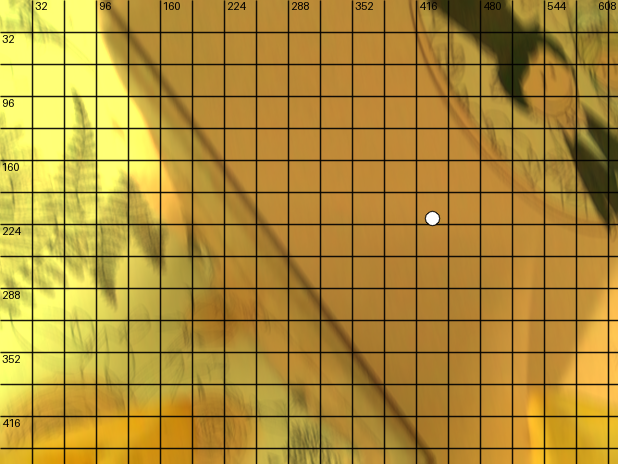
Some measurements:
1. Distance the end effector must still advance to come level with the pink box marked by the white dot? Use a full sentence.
For the fingertips to be even with the pink box marked by the white dot, the arm must advance 0.021 m.
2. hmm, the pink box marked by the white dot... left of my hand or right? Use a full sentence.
For alignment with the pink box marked by the white dot, the direction of travel is right.
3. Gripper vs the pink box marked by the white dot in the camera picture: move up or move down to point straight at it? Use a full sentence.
Going by the hand-eye camera, the hand must shift toward the pink box marked by the white dot up.
